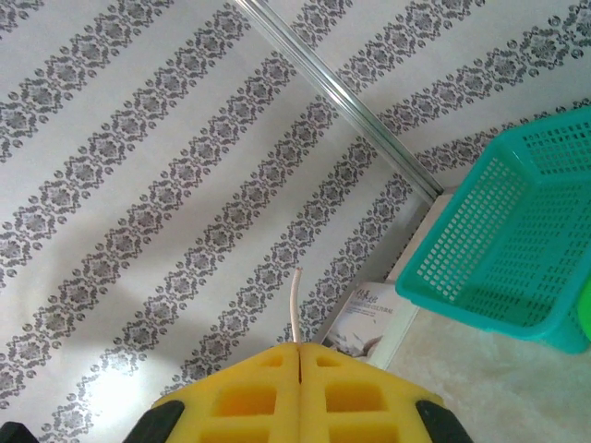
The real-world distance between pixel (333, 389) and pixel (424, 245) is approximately 55.2 centimetres.
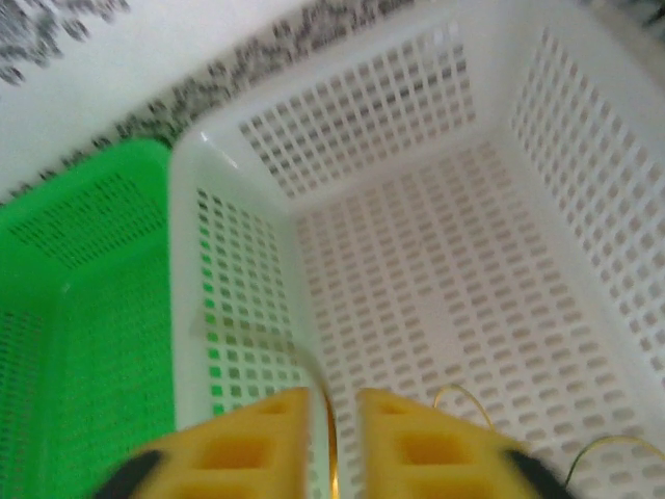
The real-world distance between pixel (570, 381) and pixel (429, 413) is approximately 20.4 centimetres.
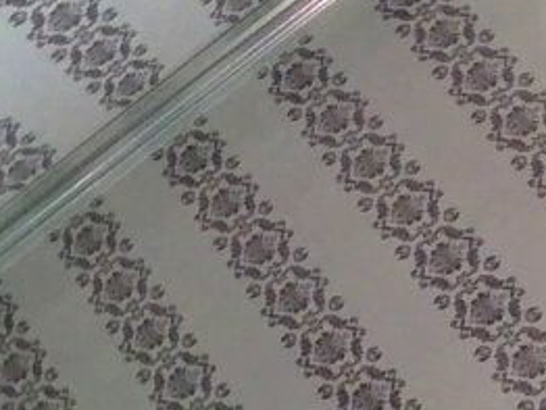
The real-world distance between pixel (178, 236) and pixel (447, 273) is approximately 26.6 centimetres.
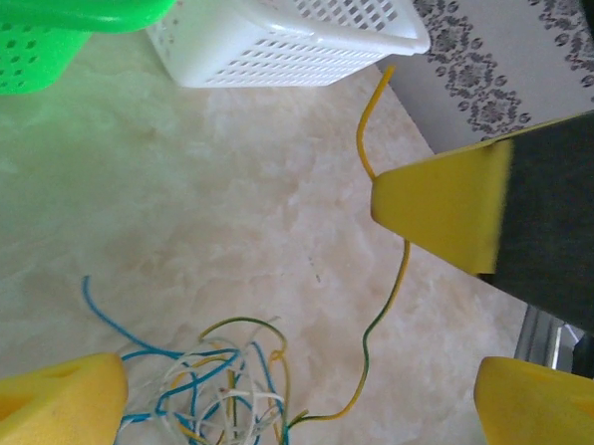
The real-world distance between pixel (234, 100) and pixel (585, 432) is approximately 30.6 centimetres.
